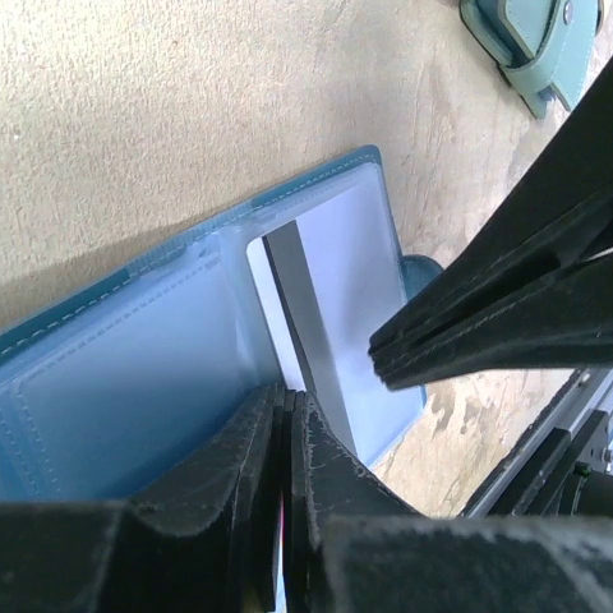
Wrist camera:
**Tell me the sideways offset of the wallet at [55, 415] relative to the end effector.**
It's 0.043 meters to the left.

**the depth at the wallet at [55, 415]?**
The camera is 0.107 meters from the wallet at [55, 415].

